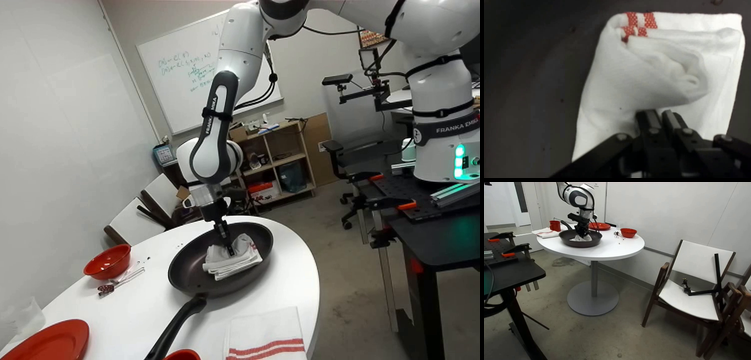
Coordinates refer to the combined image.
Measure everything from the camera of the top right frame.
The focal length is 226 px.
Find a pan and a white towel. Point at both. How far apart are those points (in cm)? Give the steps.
Pan: at (509, 108), depth ≈ 16.6 cm
White towel: at (629, 80), depth ≈ 15.2 cm
Gap in the image plane ≈ 8.9 cm
Depth gap = 16.6 - 15.2 = 1.4 cm
Straight-line distance = √(gap in the image plane² + depth gap²) = √(8.9² + 1.4²) = 9.0 cm
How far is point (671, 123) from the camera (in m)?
0.143
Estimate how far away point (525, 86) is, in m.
0.164
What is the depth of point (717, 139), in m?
0.123
